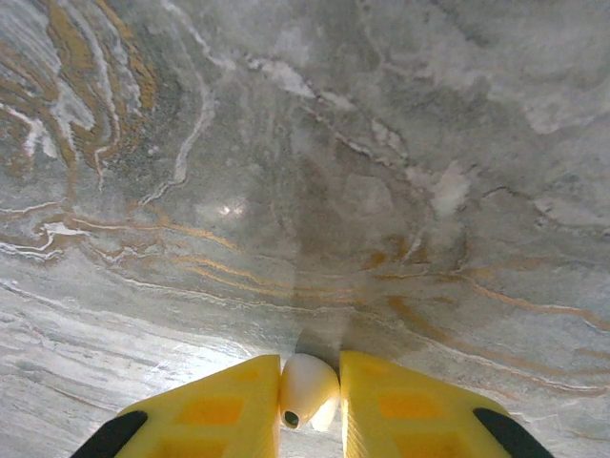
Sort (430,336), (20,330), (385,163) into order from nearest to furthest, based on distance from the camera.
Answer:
1. (385,163)
2. (430,336)
3. (20,330)

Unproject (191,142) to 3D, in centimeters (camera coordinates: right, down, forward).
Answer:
(-2.1, -1.6, 6.7)

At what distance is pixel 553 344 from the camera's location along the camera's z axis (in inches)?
3.03

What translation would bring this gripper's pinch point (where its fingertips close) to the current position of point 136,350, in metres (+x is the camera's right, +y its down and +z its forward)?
(-0.052, 0.001, 0.017)

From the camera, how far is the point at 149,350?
10.9 cm

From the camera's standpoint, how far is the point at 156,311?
0.097 metres

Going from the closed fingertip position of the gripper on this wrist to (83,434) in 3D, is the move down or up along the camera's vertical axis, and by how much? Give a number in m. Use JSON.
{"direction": "down", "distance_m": 0.052}

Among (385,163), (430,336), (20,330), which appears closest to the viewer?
(385,163)

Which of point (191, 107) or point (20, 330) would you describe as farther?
point (20, 330)

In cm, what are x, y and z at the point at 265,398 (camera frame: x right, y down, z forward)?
(-0.8, 3.1, 6.9)

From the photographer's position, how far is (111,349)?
0.113 meters

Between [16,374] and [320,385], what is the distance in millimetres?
122

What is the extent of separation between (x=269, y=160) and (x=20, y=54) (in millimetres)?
46

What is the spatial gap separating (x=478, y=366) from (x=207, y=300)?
0.216ft

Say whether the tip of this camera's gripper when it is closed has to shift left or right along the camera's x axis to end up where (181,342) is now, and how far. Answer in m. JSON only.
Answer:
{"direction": "left", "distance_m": 0.036}

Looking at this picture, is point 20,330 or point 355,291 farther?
point 20,330

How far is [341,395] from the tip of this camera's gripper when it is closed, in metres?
0.010

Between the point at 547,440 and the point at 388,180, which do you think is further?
the point at 547,440

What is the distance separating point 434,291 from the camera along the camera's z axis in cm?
7.5

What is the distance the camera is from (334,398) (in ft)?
0.302

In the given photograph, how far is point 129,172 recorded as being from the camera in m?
0.073

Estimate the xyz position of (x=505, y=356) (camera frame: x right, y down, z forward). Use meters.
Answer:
(0.044, 0.028, 0.082)

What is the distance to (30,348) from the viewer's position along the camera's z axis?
0.123 meters

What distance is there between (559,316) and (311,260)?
0.050m

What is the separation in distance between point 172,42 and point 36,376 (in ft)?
0.449

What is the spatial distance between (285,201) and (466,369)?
5.9 cm

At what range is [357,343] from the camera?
0.089 meters
